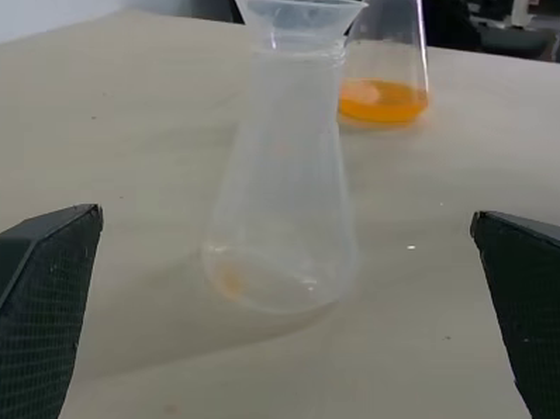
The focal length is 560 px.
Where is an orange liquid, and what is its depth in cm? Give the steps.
Pixel: (379, 101)
Endpoints: (381, 123), (384, 82)
Size in pixels = sqrt((384 - 381)^2 + (123 - 82)^2) = 41 px
Actual size ≈ 3.5 cm
Distance = focal length * actual size / size in pixels = 560 * 3.5 / 41 = 47.8 cm
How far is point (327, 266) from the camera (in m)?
0.282
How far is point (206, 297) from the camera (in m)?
0.273
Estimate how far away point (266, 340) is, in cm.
24.8
